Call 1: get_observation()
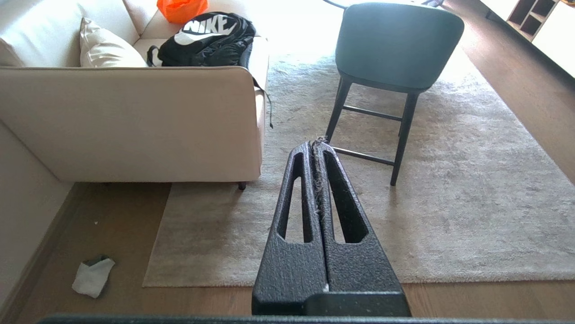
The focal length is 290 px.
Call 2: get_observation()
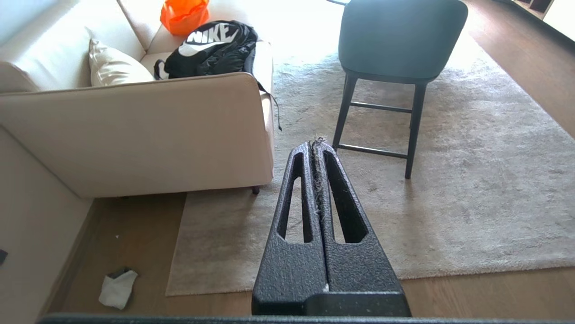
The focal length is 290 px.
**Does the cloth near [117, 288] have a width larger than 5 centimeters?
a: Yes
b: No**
a

